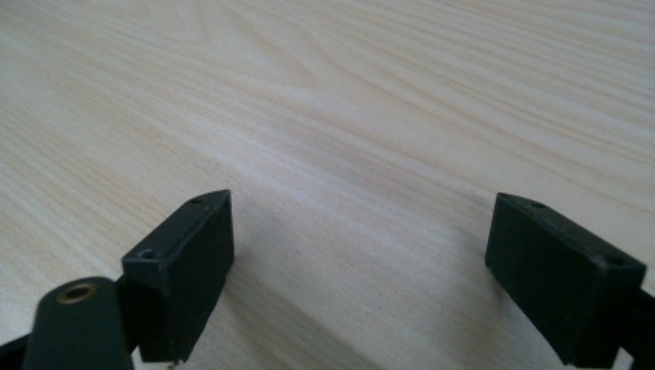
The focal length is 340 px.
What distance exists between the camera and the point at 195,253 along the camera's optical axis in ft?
0.216

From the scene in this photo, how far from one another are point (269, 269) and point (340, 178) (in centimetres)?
3.9

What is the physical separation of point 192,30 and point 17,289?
123 millimetres

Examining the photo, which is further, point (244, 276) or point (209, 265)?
point (244, 276)

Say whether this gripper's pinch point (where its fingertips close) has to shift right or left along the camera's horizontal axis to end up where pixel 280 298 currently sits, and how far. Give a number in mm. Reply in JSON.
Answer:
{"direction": "left", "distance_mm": 23}

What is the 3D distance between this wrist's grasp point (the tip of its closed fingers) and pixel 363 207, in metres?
0.004

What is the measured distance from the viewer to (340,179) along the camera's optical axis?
118 mm

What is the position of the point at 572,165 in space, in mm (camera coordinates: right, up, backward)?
(89, 7, -120)

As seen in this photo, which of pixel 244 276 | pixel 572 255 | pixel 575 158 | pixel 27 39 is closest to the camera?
pixel 572 255

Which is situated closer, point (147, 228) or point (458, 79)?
point (147, 228)

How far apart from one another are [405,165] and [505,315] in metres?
0.056

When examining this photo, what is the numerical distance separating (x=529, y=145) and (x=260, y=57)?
0.115 m

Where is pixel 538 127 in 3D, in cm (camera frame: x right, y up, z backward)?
(8.2, 2.3, -12.9)

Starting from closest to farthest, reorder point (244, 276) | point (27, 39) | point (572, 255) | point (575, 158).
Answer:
point (572, 255)
point (244, 276)
point (575, 158)
point (27, 39)

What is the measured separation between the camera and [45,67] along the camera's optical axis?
14.5 cm

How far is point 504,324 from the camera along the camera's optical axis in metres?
0.095

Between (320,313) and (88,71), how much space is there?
141mm

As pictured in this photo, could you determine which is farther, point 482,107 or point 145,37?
point 145,37

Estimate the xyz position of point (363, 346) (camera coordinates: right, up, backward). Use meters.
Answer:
(0.010, -0.044, -0.093)

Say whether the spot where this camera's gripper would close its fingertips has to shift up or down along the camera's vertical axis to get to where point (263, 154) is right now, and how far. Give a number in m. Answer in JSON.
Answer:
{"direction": "up", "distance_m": 0.020}

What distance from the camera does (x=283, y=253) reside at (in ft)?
0.345

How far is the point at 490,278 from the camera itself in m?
0.101

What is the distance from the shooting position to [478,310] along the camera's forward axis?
9.7 centimetres

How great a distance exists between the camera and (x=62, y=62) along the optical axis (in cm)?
14.7

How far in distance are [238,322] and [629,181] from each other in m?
0.140

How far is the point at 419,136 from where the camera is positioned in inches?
4.99

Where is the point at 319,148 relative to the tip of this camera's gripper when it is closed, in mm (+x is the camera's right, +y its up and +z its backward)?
(-12, 22, -12)
